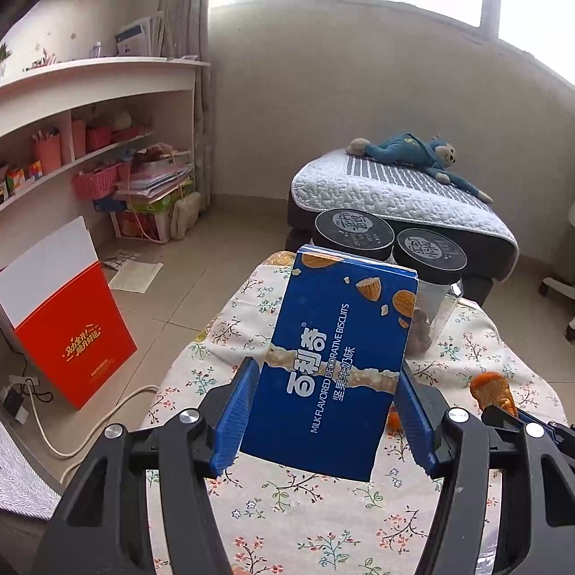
The blue biscuit box at [334, 356] is approximately 0.052m in width.
From the look of it, the blue biscuit box at [334, 356] is 0.104m from the camera.
